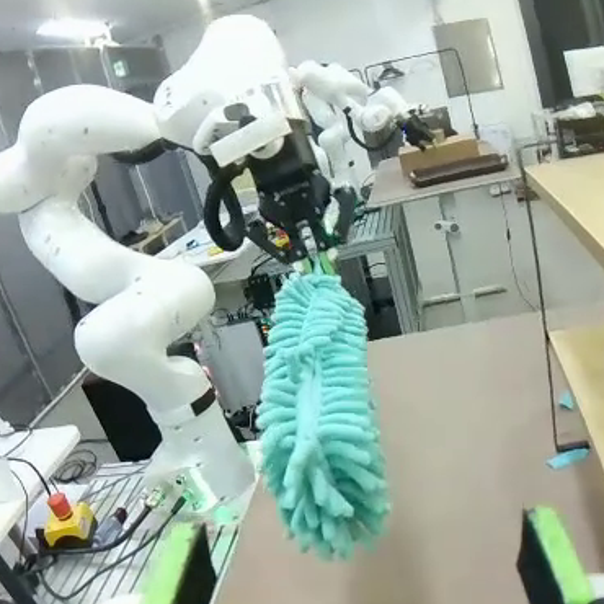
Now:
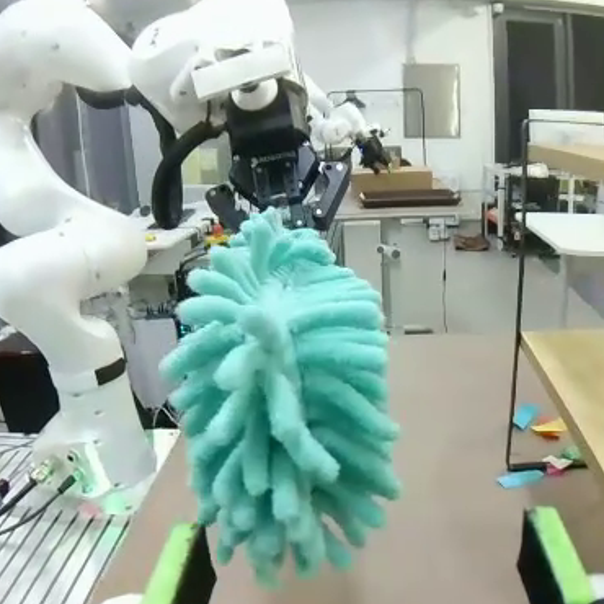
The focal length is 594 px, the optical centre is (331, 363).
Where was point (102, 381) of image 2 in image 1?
[197, 412]
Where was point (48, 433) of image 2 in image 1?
[155, 462]
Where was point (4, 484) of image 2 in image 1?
[121, 511]
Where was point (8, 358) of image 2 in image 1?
[102, 383]
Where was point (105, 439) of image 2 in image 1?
[206, 461]
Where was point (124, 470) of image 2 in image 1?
[227, 485]
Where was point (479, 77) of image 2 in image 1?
[509, 26]
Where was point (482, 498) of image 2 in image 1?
[535, 477]
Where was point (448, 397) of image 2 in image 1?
[505, 381]
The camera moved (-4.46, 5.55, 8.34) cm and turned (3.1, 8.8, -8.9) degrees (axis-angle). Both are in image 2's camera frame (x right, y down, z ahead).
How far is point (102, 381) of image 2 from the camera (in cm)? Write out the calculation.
In image 1: (197, 412)
Lens distortion: too large to triangulate
Depth ≈ 81.1 cm
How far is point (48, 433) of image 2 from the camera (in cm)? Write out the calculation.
In image 1: (155, 462)
Lens distortion: too large to triangulate
Depth ≈ 86.0 cm
